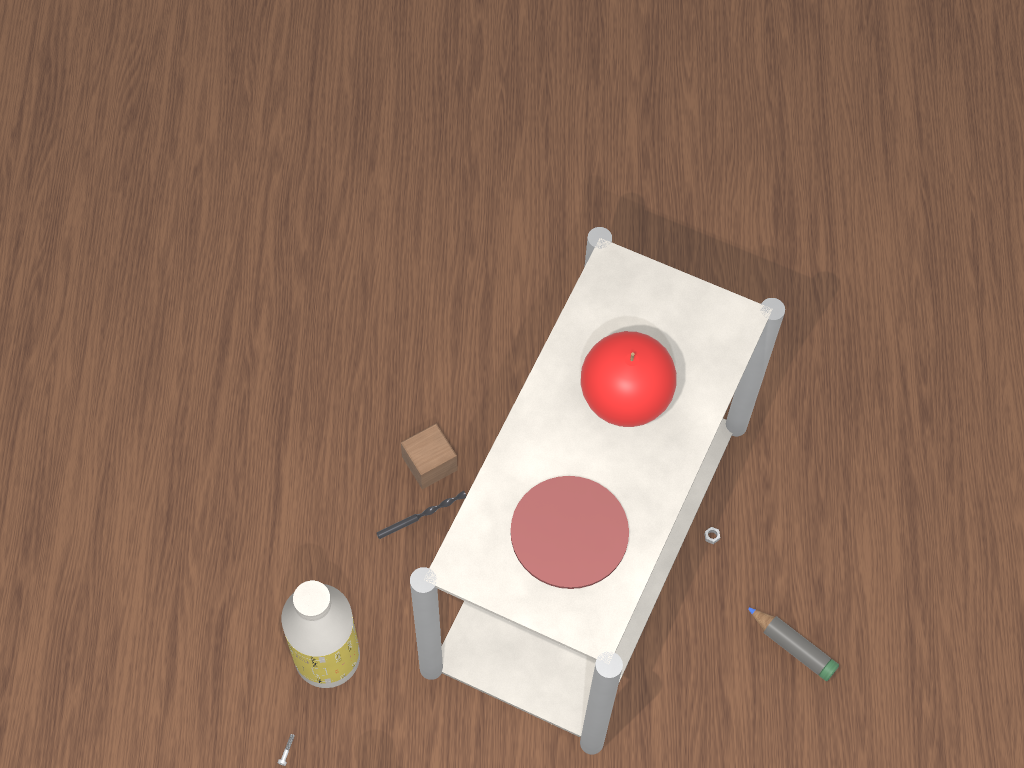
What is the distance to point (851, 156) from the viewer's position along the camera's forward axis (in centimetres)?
184.7

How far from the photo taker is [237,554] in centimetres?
165.7

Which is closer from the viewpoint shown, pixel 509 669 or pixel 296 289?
pixel 509 669

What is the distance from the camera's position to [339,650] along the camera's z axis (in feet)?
5.003

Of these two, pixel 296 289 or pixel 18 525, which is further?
pixel 296 289

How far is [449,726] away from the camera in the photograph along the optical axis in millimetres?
1593

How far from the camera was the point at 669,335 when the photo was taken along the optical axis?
4.883ft

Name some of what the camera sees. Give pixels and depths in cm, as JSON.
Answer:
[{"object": "marker", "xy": [796, 644], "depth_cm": 161.0}, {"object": "coaster", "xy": [569, 532], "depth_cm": 141.0}]

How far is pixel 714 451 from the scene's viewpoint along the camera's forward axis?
5.583 ft

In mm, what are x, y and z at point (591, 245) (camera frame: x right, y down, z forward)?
(67, -116, 1523)

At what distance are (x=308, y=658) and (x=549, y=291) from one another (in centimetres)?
45.7

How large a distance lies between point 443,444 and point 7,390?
0.422 m

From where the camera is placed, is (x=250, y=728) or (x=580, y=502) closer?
(x=580, y=502)

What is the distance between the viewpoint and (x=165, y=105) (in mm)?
1861

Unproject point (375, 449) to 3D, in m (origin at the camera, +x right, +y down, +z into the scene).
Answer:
(-0.128, 0.061, 1.703)

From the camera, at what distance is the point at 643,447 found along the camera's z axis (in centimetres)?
144.6

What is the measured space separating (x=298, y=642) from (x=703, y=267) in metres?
0.569
